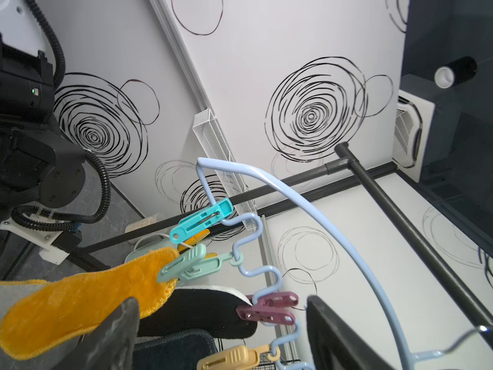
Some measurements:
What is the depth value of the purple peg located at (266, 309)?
8.9 inches
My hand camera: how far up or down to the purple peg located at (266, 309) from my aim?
down: 5.0 inches
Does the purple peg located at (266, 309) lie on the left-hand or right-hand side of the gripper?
right
